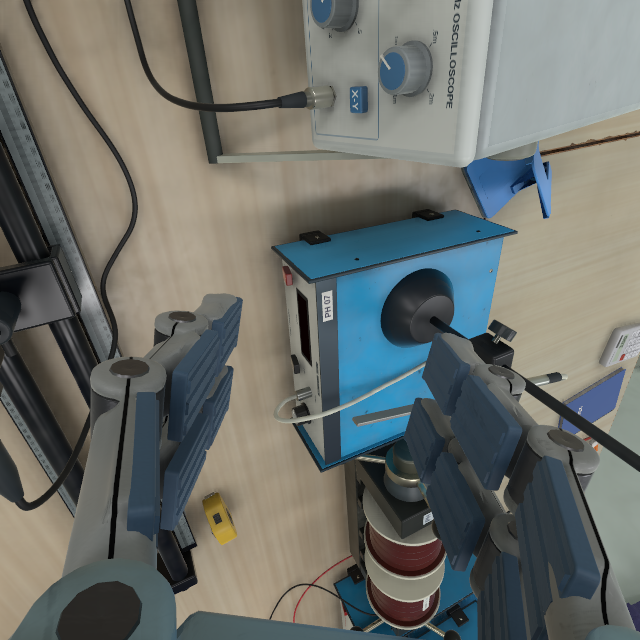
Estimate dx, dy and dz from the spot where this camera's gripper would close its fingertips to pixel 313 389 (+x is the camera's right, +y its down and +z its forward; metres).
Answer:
(-0.011, 0.062, 0.385)

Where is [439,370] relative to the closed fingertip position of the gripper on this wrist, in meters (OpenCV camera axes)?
(0.038, -0.008, -0.001)

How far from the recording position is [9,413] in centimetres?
44.9

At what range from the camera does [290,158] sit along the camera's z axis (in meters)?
0.412

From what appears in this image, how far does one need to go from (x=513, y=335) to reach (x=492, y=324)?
0.069 feet

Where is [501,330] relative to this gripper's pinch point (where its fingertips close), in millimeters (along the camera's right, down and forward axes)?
(167, -16, 247)

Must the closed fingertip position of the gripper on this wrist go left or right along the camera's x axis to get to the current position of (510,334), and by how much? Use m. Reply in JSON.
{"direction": "right", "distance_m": 0.175}

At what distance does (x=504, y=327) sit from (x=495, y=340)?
0.057 feet

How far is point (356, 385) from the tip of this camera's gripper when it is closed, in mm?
383

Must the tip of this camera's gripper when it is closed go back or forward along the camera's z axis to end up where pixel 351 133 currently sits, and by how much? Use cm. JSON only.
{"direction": "forward", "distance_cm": 16.1}

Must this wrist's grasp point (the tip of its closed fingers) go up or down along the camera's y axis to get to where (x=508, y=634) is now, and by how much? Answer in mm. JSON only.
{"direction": "down", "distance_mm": 35}

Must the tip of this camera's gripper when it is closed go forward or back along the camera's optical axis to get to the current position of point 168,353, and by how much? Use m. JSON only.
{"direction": "back", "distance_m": 0.044}

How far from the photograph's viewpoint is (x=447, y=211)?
1.937 ft

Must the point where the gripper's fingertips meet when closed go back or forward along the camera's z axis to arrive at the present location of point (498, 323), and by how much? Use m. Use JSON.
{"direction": "forward", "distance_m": 0.250}

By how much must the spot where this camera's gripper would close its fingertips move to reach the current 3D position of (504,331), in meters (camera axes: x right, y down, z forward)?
(0.169, -0.015, 0.246)

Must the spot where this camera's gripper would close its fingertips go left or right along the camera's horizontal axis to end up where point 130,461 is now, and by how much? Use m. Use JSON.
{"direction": "left", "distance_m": 0.033}

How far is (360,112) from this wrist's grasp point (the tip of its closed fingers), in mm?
218

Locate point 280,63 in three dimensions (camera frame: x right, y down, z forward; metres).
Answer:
(-0.040, -0.262, 0.429)

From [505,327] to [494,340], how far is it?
1.8 centimetres

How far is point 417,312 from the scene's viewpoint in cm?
46.8
